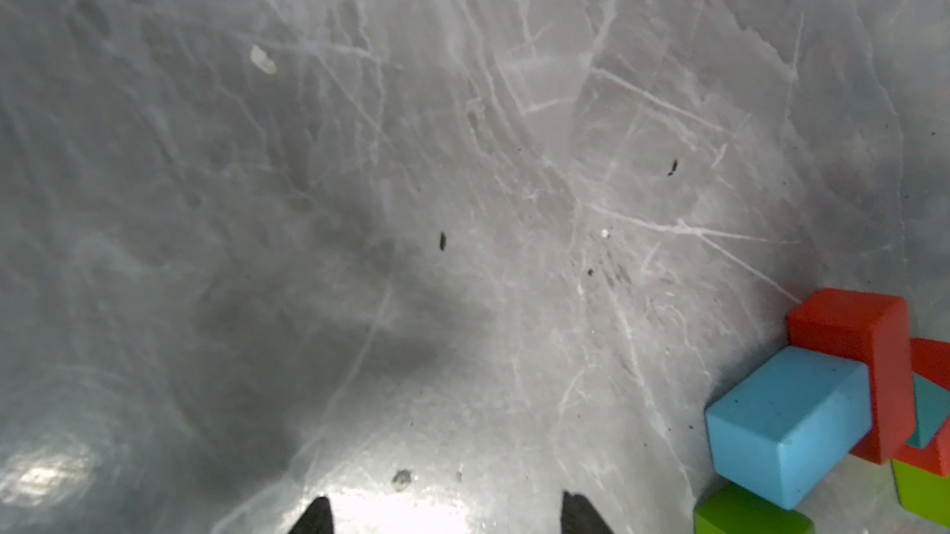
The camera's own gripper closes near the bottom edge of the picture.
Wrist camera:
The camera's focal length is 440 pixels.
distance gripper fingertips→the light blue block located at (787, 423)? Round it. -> 5 inches.
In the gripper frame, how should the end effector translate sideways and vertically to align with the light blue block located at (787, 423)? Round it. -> 5 inches to the right and 1 inch down.
